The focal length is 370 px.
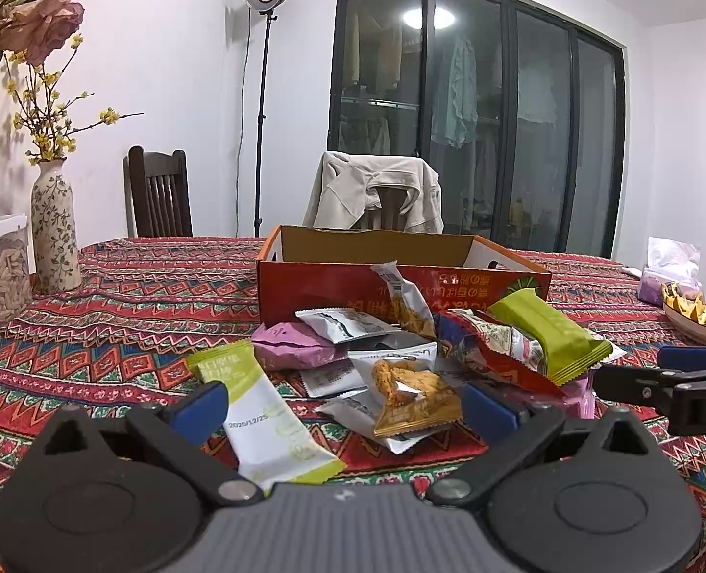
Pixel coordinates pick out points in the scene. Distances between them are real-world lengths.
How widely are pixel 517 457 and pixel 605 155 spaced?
3.170 meters

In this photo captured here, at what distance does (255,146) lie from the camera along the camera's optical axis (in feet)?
5.852

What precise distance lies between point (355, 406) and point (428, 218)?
1.315m

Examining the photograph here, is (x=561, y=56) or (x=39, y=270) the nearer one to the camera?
(x=39, y=270)

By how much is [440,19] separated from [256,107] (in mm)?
1351

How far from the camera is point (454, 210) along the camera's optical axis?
2.453 metres

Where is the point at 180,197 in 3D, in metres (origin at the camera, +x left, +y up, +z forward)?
(0.596, 0.311, 1.147)

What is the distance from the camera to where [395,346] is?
0.298 metres

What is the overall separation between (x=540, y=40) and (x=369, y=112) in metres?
1.426

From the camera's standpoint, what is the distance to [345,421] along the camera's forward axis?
0.749 ft

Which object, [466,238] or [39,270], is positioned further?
[466,238]

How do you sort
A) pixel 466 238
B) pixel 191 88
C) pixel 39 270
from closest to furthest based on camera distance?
1. pixel 39 270
2. pixel 466 238
3. pixel 191 88

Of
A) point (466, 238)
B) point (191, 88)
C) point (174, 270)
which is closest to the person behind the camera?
point (174, 270)

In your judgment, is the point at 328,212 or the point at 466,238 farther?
the point at 328,212

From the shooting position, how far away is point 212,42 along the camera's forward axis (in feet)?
4.290

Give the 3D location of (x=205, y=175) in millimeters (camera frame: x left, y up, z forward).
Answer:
(640, 485, 1450)

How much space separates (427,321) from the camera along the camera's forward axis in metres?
0.300

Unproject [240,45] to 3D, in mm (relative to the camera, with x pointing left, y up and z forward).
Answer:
(595, 1295, 1587)

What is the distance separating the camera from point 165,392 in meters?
0.241

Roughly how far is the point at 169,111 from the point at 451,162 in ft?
6.123

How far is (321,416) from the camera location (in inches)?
9.40

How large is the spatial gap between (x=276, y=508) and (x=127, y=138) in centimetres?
101.0

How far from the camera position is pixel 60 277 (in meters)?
0.396
